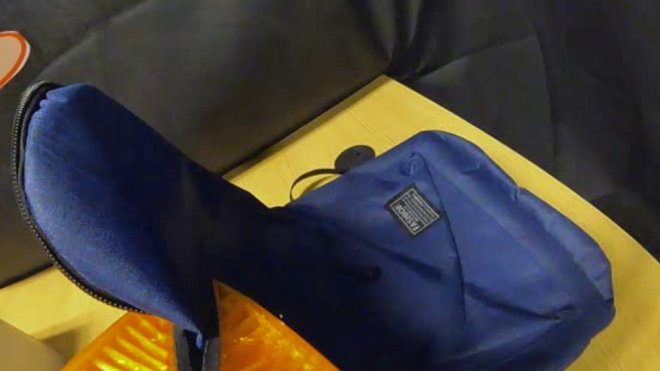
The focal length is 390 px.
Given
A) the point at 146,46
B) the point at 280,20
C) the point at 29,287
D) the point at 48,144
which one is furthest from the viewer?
the point at 29,287

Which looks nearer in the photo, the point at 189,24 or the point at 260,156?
the point at 189,24

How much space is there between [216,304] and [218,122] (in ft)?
1.488

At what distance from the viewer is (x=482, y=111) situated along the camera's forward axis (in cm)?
65.0

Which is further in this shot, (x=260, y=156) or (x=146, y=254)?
(x=260, y=156)

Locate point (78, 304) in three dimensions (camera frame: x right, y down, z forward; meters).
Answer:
(-0.414, 0.263, 0.539)

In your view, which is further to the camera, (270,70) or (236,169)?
(236,169)

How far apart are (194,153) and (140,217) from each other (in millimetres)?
465

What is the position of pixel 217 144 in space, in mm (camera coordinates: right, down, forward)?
(-170, -70, 556)

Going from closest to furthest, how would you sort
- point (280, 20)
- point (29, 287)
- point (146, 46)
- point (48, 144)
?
point (48, 144), point (146, 46), point (280, 20), point (29, 287)

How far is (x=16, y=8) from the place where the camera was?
0.948ft

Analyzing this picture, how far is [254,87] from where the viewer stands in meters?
0.528

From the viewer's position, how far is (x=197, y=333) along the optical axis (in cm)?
9.9

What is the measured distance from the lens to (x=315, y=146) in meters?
0.626

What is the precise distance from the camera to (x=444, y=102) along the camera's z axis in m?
0.674

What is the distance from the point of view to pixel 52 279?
1.883 ft

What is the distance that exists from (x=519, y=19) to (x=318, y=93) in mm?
457

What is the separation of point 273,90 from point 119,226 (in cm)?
48.6

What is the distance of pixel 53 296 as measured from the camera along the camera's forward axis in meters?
0.550

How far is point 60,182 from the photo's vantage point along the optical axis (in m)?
0.088

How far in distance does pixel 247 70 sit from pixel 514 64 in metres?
0.522

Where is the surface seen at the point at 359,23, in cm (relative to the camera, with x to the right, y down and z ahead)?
(6.3, -28.7, 56.5)

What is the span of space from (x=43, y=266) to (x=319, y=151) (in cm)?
57.4
